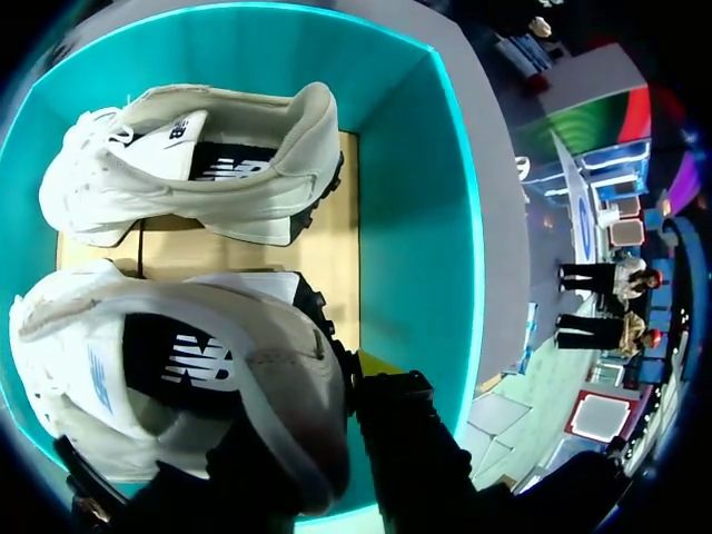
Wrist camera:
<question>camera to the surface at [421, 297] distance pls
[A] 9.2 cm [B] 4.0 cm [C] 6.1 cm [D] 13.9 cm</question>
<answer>D</answer>
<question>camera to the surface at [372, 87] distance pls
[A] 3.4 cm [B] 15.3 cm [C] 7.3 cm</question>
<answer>B</answer>
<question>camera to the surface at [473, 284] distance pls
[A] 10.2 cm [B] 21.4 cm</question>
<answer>A</answer>
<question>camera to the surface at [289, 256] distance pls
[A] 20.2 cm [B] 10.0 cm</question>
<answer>A</answer>
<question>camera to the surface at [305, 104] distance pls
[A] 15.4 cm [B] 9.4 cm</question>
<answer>B</answer>
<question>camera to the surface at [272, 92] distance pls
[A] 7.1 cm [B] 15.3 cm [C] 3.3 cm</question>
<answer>B</answer>
